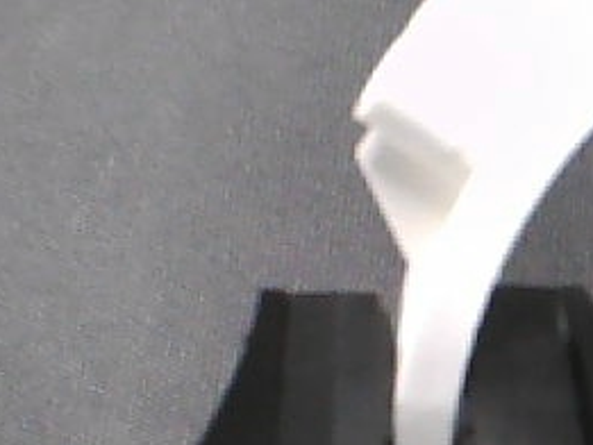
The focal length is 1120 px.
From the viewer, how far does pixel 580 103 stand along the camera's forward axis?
0.311 ft

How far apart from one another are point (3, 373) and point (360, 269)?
0.107 metres

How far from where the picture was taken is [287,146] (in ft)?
1.122

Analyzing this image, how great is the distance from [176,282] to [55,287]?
1.42 inches

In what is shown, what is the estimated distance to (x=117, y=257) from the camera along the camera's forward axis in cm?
34.7

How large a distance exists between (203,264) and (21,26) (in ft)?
0.322

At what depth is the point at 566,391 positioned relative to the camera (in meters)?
0.097

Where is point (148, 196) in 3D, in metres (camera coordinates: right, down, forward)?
(-0.044, -0.008, 0.348)

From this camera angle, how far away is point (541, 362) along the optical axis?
3.94 inches

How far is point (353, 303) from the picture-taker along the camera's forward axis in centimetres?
10.9

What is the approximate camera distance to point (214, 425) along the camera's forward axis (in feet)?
0.318

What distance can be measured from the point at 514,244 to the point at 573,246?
0.017 m

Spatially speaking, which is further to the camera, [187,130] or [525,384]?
[187,130]

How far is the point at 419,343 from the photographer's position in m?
0.099

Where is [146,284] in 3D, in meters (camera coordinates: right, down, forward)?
(-0.044, 0.018, 0.344)

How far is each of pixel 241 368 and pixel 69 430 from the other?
0.250 metres

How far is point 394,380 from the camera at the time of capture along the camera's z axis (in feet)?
0.328

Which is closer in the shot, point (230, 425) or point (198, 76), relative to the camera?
point (230, 425)

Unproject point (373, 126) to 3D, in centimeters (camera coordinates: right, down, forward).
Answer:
(0.8, -0.9, 11.2)

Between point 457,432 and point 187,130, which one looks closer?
point 457,432
